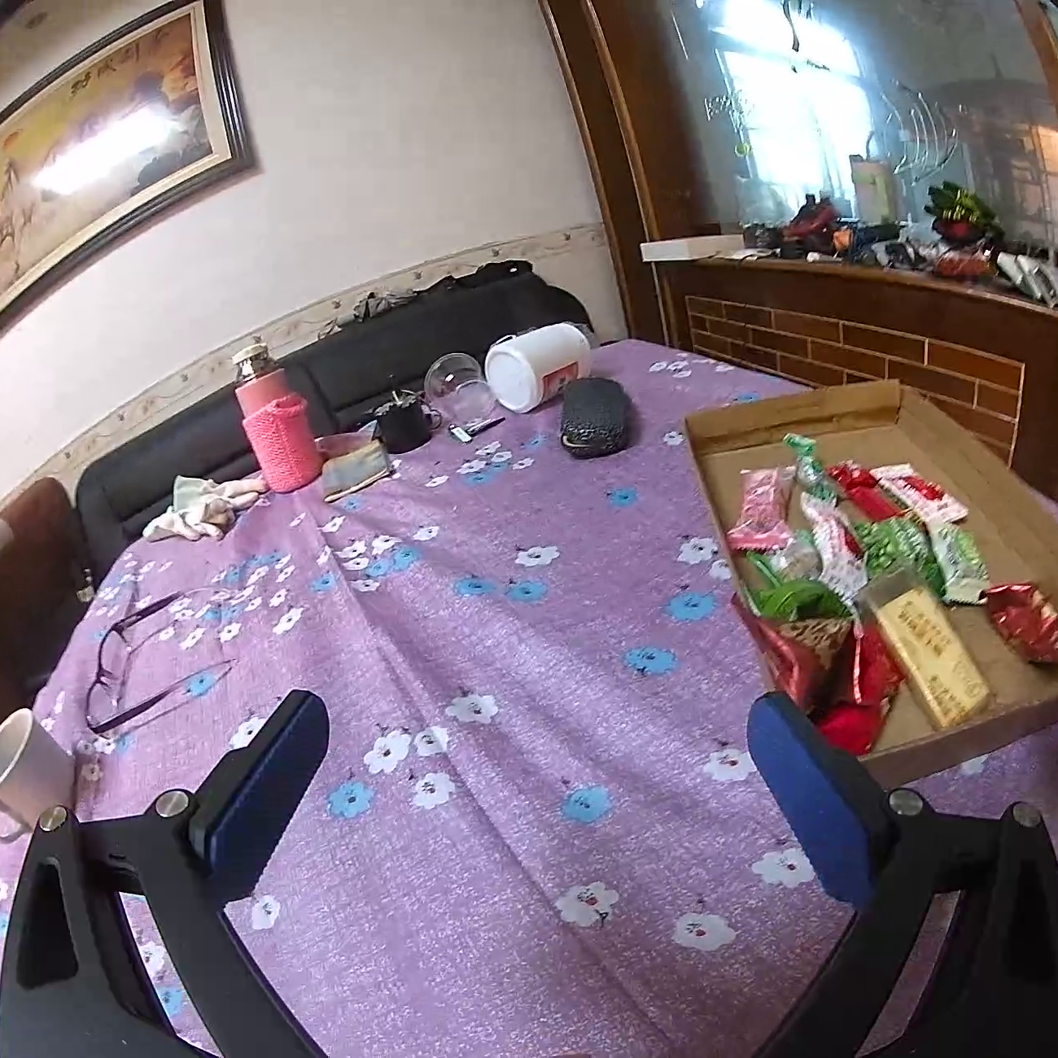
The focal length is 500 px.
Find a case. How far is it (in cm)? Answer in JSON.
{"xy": [594, 419], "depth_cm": 42.7}
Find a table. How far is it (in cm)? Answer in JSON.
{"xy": [460, 651], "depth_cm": 27.3}
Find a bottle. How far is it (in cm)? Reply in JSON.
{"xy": [273, 428], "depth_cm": 52.6}
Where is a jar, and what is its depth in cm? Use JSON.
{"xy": [537, 366], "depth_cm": 52.8}
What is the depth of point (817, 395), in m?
0.347
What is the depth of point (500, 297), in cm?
148.3
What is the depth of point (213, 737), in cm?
25.4
